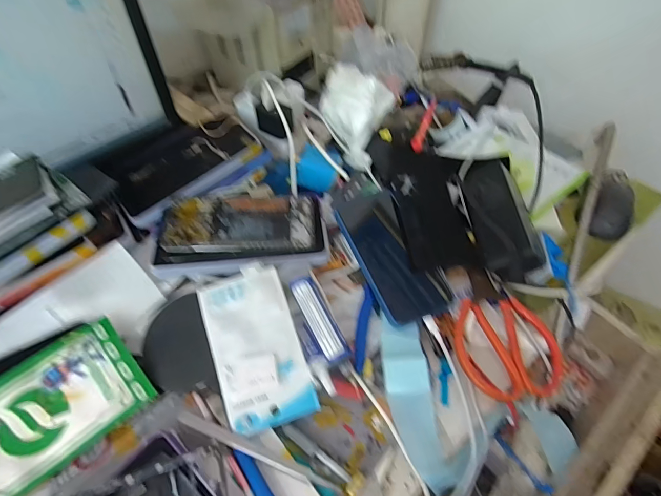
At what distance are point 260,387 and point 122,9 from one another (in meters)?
0.40

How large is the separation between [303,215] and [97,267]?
22.9 centimetres

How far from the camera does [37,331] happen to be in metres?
0.37

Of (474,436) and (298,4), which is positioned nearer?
(474,436)

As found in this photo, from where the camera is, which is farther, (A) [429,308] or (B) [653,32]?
(B) [653,32]

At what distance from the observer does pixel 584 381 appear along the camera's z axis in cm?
59.0

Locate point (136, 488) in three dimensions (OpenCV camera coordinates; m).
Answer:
(-0.159, 0.196, 0.296)

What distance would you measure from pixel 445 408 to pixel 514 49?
744mm

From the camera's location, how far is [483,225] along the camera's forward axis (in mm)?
402

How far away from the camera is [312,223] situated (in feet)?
1.37

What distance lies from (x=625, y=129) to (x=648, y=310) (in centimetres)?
38.1

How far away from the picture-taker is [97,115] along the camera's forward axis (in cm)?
42.1

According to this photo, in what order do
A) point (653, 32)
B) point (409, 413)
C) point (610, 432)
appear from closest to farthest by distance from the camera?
point (409, 413), point (610, 432), point (653, 32)

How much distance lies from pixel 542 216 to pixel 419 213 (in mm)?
162

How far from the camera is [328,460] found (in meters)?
0.31

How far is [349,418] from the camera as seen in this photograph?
1.121 ft

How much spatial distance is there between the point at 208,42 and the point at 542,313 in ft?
2.11

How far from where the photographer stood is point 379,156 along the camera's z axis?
0.51 m

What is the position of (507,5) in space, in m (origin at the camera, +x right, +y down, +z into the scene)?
(0.350, -0.480, 0.719)

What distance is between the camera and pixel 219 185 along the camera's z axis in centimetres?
46.9

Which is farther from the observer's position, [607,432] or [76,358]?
[607,432]

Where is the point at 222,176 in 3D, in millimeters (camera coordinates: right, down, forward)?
(-139, -92, 464)

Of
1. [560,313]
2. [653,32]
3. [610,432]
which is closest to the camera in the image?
[560,313]
